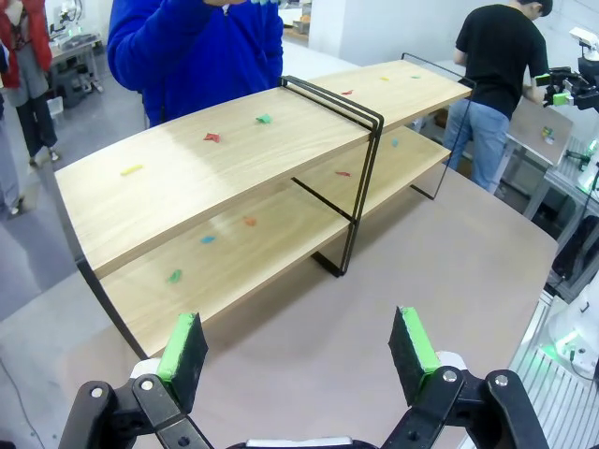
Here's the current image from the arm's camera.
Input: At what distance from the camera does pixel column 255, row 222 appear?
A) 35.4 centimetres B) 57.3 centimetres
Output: B
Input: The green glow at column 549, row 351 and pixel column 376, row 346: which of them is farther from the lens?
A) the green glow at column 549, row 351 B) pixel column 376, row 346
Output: A
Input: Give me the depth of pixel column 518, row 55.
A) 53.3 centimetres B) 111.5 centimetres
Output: B
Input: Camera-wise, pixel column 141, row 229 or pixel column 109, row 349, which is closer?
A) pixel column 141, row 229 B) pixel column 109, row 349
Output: A
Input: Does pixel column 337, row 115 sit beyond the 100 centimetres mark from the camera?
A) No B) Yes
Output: A
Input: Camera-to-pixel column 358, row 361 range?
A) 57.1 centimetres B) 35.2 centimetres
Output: A
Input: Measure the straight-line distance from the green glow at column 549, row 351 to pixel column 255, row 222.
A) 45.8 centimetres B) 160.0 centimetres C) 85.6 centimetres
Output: C
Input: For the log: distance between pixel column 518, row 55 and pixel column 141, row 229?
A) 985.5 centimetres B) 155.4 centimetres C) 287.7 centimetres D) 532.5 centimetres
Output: B
